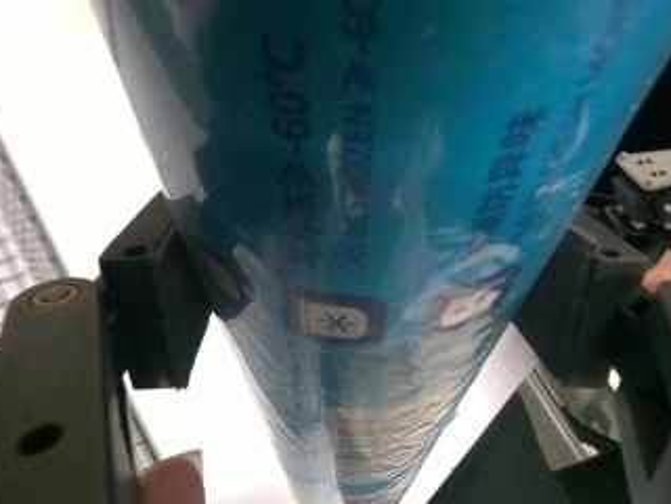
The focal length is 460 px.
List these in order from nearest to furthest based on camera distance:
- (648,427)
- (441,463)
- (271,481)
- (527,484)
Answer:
(648,427)
(271,481)
(441,463)
(527,484)

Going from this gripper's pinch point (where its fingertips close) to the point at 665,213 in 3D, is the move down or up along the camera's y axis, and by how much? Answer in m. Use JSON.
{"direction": "up", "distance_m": 0.030}

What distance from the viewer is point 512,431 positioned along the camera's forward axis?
1.521ft

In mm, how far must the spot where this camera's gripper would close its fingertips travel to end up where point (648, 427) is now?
67

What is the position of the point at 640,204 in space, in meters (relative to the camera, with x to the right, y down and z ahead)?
(0.280, -0.043, 0.419)

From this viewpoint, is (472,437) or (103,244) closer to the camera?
(103,244)

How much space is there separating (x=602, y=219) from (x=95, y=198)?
45.9 centimetres

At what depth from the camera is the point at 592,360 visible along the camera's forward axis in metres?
0.085

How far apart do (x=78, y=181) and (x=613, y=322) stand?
1.164 feet

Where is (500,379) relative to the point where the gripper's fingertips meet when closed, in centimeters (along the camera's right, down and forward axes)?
(17.2, 14.0, 37.9)

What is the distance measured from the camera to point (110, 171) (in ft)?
1.155

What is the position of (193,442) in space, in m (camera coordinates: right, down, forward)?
(-0.093, 0.124, 0.295)

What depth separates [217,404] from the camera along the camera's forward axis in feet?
1.030

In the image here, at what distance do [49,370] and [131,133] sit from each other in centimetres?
36.5

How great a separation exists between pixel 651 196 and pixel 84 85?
0.506m

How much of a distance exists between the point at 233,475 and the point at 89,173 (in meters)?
0.243

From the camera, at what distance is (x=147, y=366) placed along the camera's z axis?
0.272ft

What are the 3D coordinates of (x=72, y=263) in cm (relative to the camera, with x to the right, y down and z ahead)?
(-17.9, 0.8, 30.5)

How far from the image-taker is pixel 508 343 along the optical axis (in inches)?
20.42

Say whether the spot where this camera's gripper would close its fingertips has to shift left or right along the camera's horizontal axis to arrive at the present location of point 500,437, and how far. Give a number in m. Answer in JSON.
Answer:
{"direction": "right", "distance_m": 0.159}

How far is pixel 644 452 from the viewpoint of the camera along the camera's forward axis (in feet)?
0.231

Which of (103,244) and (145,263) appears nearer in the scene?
(145,263)

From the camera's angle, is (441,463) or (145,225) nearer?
(145,225)

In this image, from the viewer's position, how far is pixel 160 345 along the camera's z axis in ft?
0.265

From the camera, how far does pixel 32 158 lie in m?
0.324

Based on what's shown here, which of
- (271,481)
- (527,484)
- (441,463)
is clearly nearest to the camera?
(271,481)
